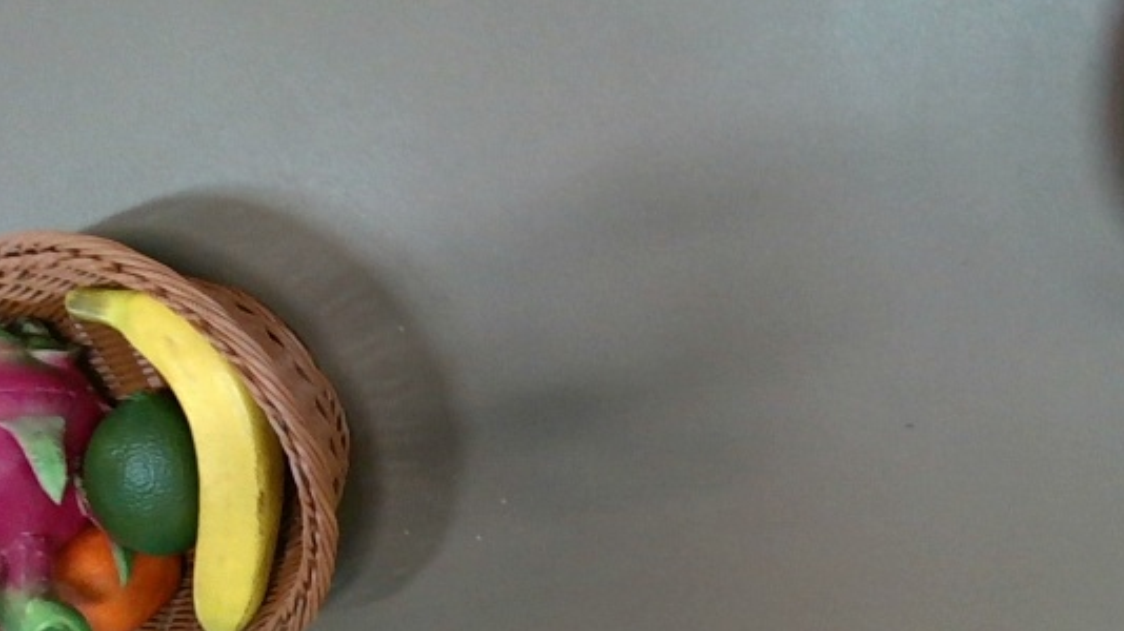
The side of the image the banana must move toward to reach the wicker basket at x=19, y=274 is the left.
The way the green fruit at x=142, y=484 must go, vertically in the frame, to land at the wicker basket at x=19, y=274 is up.
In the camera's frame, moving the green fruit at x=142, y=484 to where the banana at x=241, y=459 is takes 2.0 in right, 0.5 in up and 0.0 in back.
